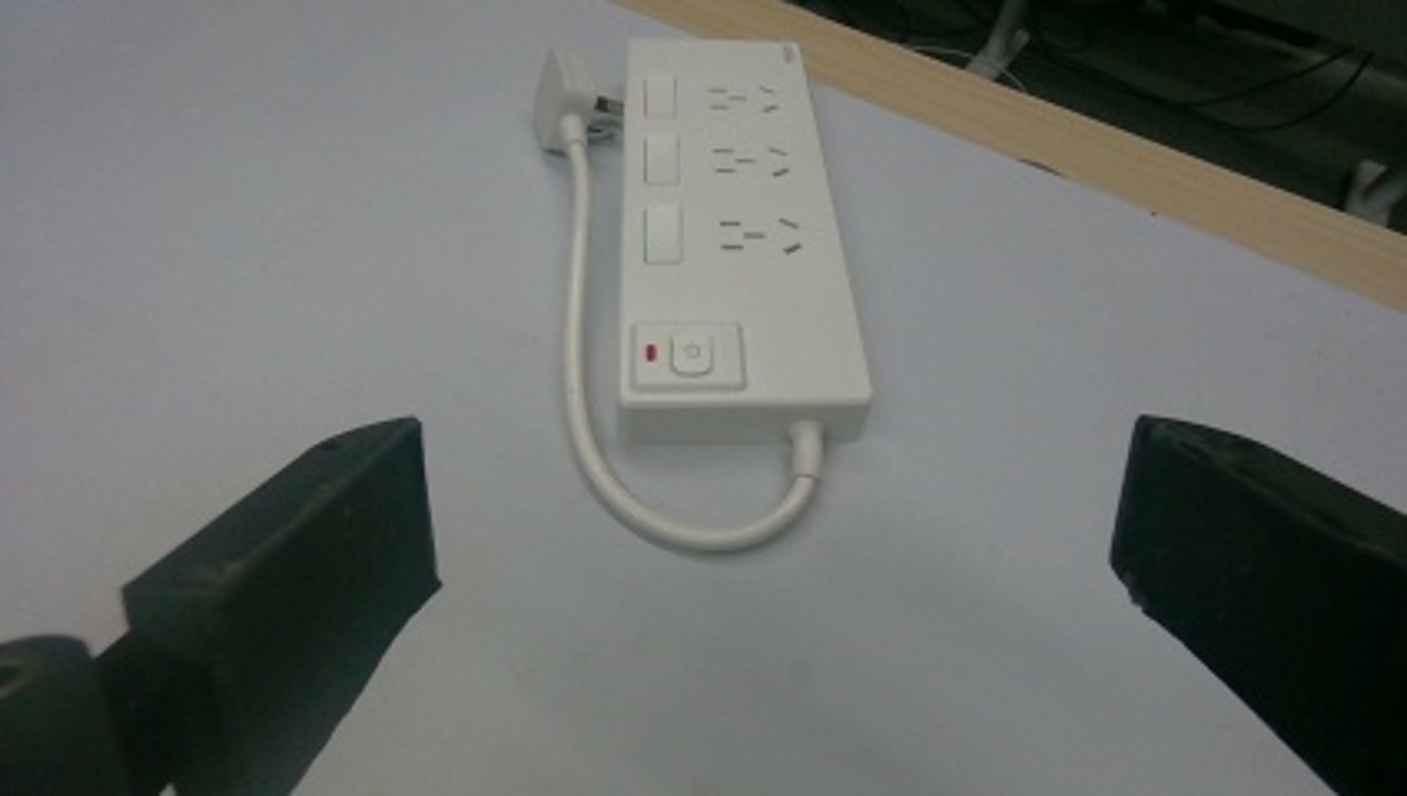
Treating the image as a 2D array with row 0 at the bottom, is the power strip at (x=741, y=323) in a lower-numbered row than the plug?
Yes.

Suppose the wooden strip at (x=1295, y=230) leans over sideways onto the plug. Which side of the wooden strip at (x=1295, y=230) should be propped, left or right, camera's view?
Left.

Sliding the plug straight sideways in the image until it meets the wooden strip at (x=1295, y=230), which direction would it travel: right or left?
Right.

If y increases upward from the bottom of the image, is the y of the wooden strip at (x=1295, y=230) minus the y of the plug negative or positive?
Negative.

